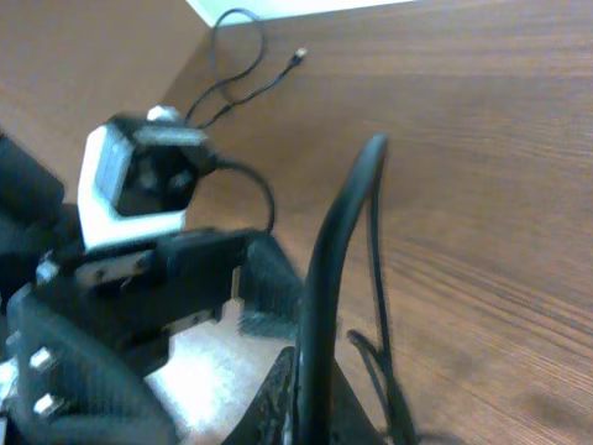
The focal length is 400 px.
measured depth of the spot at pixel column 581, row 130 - 38 cm
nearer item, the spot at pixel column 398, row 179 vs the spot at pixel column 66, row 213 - the spot at pixel column 66, row 213
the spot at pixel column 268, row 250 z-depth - 23 cm
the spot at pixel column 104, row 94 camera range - 92 cm
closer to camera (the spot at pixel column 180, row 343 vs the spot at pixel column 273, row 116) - the spot at pixel column 180, row 343
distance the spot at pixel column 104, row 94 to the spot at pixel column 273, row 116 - 47 cm
